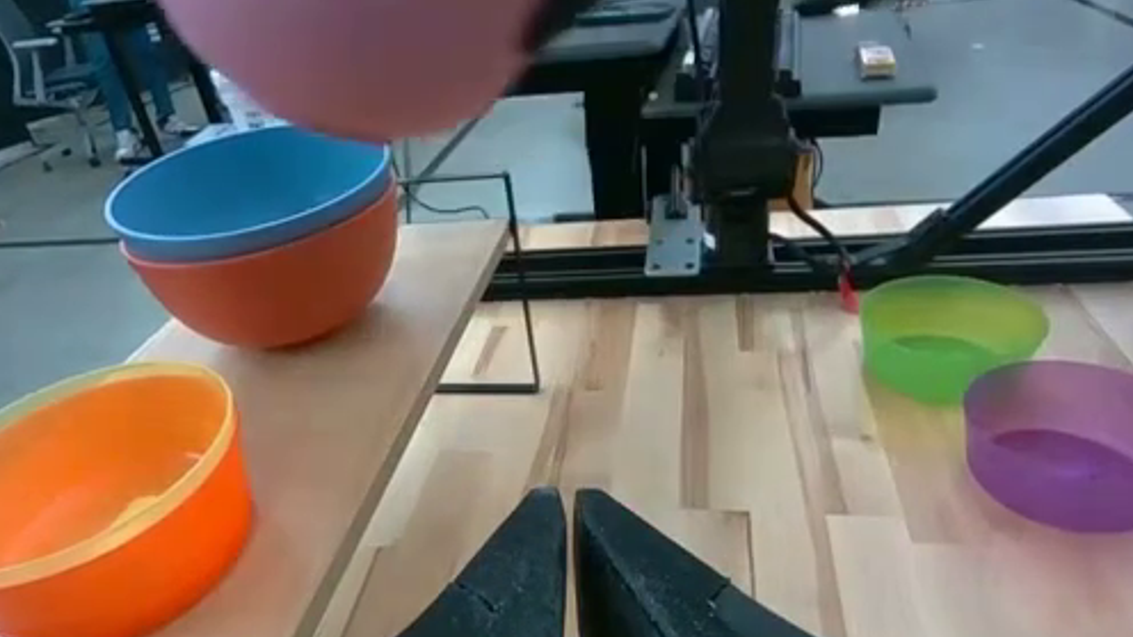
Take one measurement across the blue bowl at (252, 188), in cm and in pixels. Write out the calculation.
Actual span ≈ 14.6 cm
Edge pixels: (113, 225), (390, 156)
Span in the image = √((390 - 113)² + (225 - 156)²) = 285 px
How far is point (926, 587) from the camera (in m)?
0.40
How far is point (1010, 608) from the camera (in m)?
0.38
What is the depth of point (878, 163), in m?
2.82
